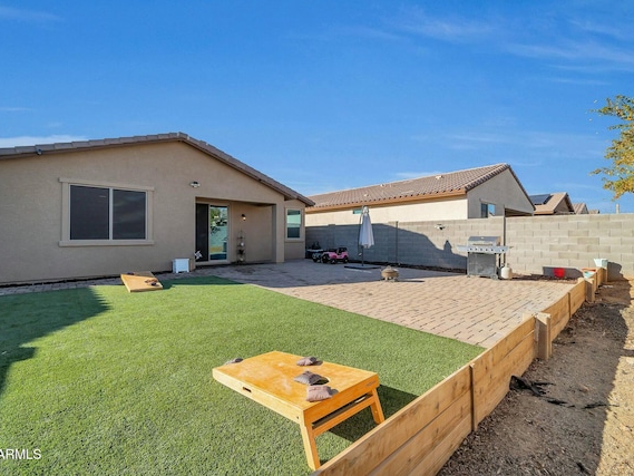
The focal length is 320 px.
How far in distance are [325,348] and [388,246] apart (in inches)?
452

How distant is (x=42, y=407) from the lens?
100 inches

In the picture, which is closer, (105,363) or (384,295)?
(105,363)

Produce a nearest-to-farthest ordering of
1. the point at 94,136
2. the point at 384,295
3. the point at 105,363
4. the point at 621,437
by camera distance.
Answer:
the point at 621,437 → the point at 105,363 → the point at 384,295 → the point at 94,136

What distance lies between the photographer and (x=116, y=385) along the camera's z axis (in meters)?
2.93

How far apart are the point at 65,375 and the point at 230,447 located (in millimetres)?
2148

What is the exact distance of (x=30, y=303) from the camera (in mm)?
6173

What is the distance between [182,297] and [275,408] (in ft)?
17.9

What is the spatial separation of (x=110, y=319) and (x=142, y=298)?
1.64 metres

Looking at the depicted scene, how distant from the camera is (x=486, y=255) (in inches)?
407

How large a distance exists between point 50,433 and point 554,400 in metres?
4.19

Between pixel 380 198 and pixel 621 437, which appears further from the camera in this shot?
pixel 380 198

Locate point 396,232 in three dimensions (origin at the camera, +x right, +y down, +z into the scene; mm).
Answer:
(3644, -254, 14647)

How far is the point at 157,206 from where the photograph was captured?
33.7ft

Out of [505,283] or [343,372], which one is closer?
[343,372]

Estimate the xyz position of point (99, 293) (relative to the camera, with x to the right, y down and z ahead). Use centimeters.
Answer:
(-490, 126, 722)

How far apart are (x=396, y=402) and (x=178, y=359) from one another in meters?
2.37

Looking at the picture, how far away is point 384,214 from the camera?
18053 millimetres

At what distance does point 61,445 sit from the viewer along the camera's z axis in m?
2.09

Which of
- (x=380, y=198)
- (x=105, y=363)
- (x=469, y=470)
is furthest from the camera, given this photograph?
(x=380, y=198)

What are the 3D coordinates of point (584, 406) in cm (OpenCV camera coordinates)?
(247, 156, 294)

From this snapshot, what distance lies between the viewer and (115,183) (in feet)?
30.9

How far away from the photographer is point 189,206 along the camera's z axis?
1101 cm
